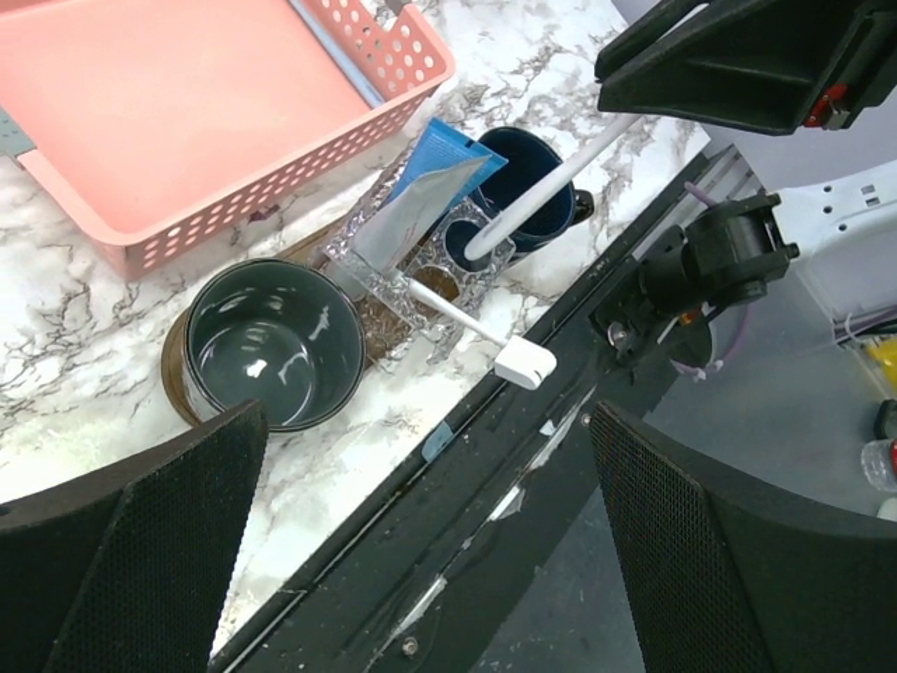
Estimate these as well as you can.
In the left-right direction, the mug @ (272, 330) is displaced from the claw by 108 mm to the left.
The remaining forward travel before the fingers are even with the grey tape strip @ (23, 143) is 169 mm.
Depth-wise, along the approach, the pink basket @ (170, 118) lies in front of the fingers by 296 mm.
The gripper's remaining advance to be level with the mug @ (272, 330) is 149 mm.
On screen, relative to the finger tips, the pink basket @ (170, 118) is higher.
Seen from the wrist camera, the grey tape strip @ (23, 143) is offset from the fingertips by 207 mm to the left.
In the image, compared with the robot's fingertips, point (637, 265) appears higher.
